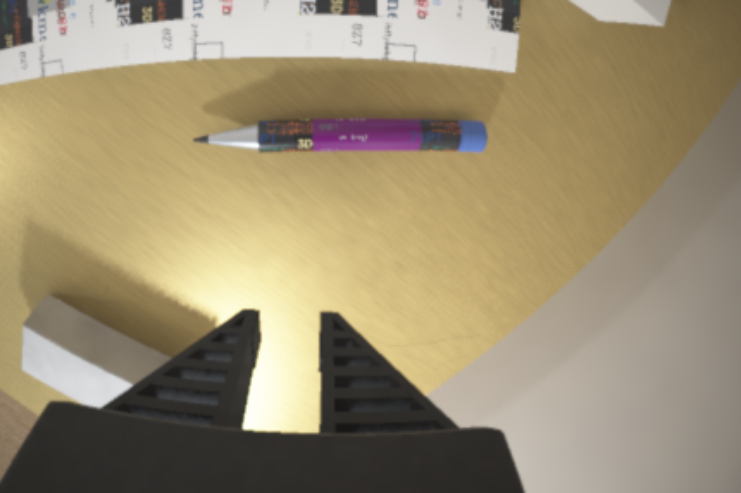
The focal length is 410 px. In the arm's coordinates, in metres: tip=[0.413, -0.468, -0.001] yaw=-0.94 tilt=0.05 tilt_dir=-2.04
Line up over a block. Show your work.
Block: pixel (83, 354)
Going straight down, the gripper lands at: (299, 219)
Offset right in the image ~ -0.129 m
Offset up in the image ~ -0.075 m
Image right, in the arm's axes = (cos(yaw), sin(yaw)) = (cos(-0.94), sin(-0.94)) = (0.590, -0.808)
Image up, in the arm's axes = (-sin(yaw), cos(yaw)) = (0.808, 0.590)
Move = offset right * image right + offset up * image up = -0.129 * (0.590, -0.808) + (-0.075) * (0.808, 0.590) = (-0.137, 0.060) m
Goal = tip + move = (0.413, -0.468) + (-0.137, 0.060) = (0.276, -0.408) m
Distance to move = sqrt((-0.137)**2 + 0.060**2) = 0.150 m
Lined up to begin with (within 0.02 m)? 0.150 >= 0.02, so no
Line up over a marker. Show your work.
Marker: pixel (354, 135)
Going straight down, the gripper lands at: (299, 219)
Offset right in the image ~ 0.024 m
Offset up in the image ~ 0.046 m
Image right, in the arm's axes = (cos(yaw), sin(yaw)) = (cos(-0.94), sin(-0.94)) = (0.590, -0.808)
Image up, in the arm's axes = (-sin(yaw), cos(yaw)) = (0.808, 0.590)
Move = offset right * image right + offset up * image up = 0.024 * (0.590, -0.808) + 0.046 * (0.808, 0.590) = (0.051, 0.008) m
Goal = tip + move = (0.413, -0.468) + (0.051, 0.008) = (0.464, -0.460) m
Distance to move = sqrt(0.051**2 + 0.008**2) = 0.052 m
Lined up to begin with (within 0.02 m)? 0.052 >= 0.02, so no
